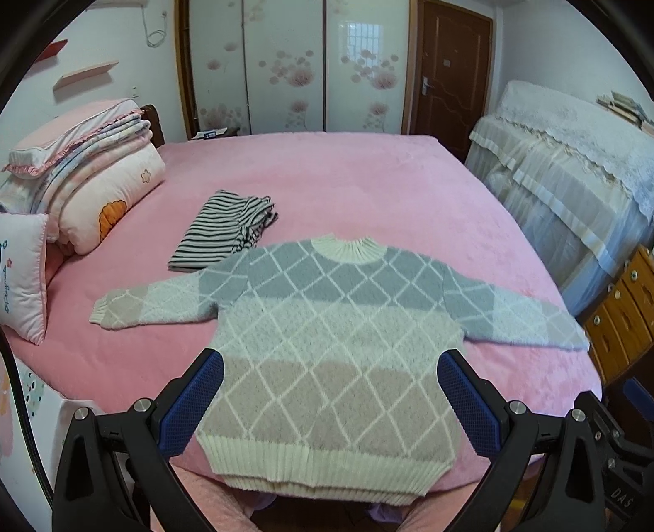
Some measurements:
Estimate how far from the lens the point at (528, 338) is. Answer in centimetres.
39.0 cm.
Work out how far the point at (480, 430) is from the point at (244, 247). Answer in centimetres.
58.4 cm.
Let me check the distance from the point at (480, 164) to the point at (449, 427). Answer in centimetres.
193.8 cm.
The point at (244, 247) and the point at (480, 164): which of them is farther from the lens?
The point at (480, 164).
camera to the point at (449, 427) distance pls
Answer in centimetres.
29.7 cm.
